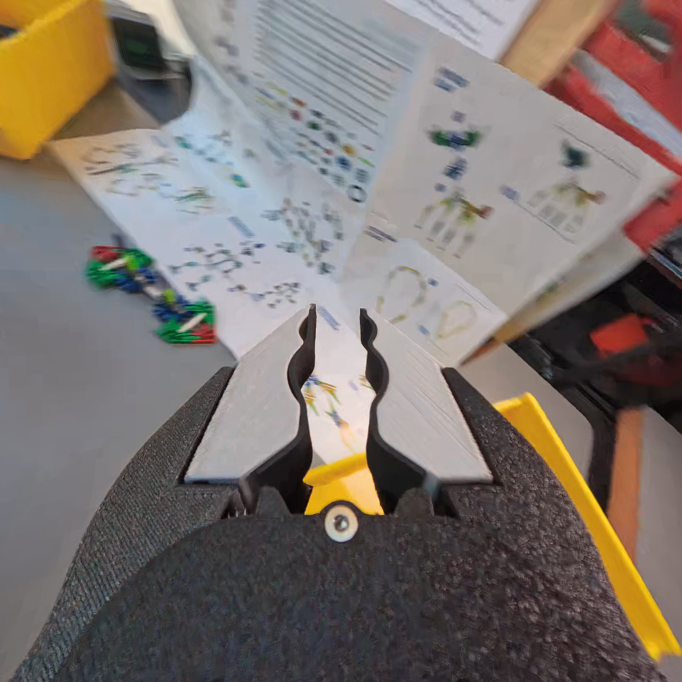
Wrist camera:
From where the camera is, is the spot at (135,198) the more distant one compared to the spot at (606,133)? -> yep
Judging from the image, how far is the spot at (606,133) from the spot at (57,476)? In mm, please. -> 476 mm
For the spot at (315,216) and the spot at (551,407), whose distance to the camera is larger? -> the spot at (551,407)
What's the z-distance of the spot at (356,58) from the camera? In mm, please. -> 249 mm
Am I right that the spot at (63,170) is closer to the camera than the spot at (57,476), or not? -> nope
